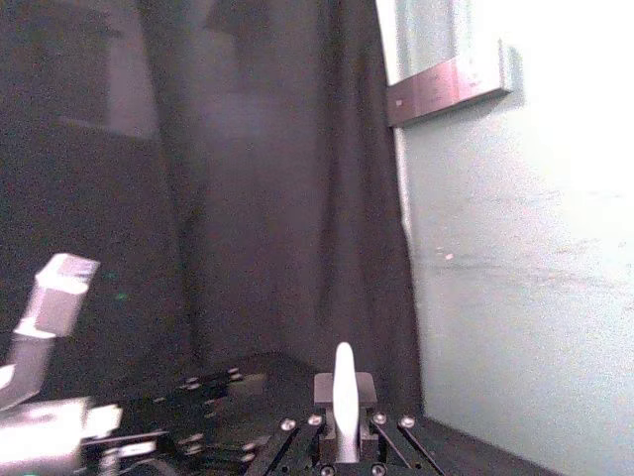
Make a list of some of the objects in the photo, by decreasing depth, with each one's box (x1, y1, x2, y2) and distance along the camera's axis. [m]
1. black curtain: [138, 0, 421, 409]; 0.815 m
2. black curtain: [0, 0, 191, 400]; 0.665 m

